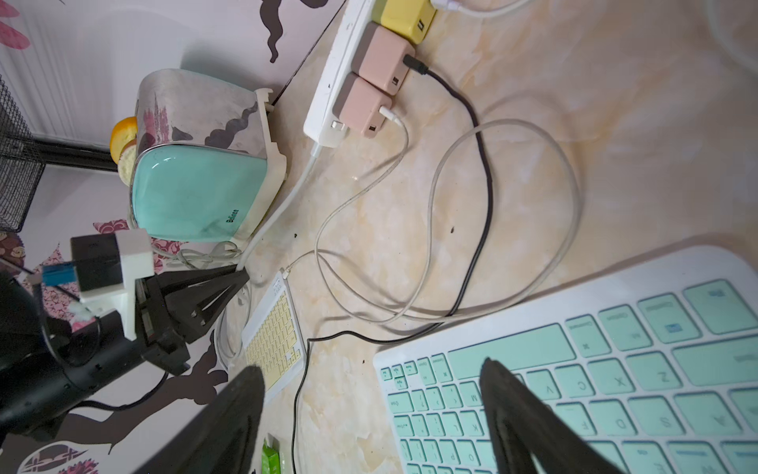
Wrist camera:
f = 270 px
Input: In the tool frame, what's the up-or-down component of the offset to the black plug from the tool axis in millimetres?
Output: Up by 108 millimeters.
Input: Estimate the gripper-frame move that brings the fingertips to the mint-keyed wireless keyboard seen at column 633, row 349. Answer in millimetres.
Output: Right by 134 millimeters; down by 24 millimeters; forward by 33 millimeters.
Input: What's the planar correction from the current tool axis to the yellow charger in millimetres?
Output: Right by 31 millimeters; up by 139 millimeters.
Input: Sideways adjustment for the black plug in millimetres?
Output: Right by 34 millimeters.
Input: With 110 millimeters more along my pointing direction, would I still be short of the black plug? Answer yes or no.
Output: Yes.
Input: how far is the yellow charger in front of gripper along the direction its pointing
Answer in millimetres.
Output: 226 millimeters.
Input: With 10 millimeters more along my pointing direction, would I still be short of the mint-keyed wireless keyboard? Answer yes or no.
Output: Yes.
